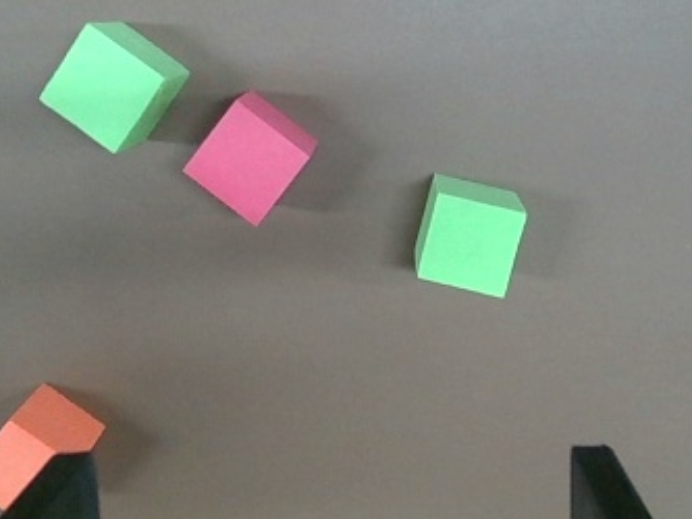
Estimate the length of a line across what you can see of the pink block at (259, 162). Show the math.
Physical size ≈ 5.9 cm
Endpoints: (214, 127), (288, 184)
Apparent size = √((288 − 214)² + (184 − 127)²) = 93 px
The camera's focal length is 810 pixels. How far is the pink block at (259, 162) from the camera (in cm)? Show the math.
Distance from the camera = focal length × physical size ÷ apparent size = 810 × 5.9 ÷ 93 = 51.4 cm
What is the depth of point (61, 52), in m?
0.559
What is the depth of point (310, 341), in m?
0.601
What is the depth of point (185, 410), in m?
0.613
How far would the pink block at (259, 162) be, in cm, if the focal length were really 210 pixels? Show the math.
Distance from the camera = focal length × physical size ÷ apparent size = 210 × 5.9 ÷ 93 = 13.3 cm
